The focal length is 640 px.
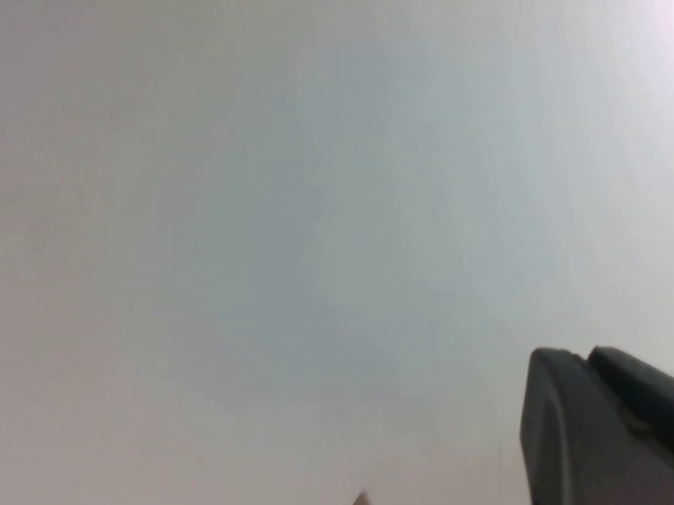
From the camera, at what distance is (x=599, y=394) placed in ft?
0.30

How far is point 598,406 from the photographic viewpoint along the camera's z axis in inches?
3.48

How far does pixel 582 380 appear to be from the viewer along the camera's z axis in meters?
0.10

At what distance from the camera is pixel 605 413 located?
0.09 meters

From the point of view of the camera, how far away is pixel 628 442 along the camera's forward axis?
8.0 cm
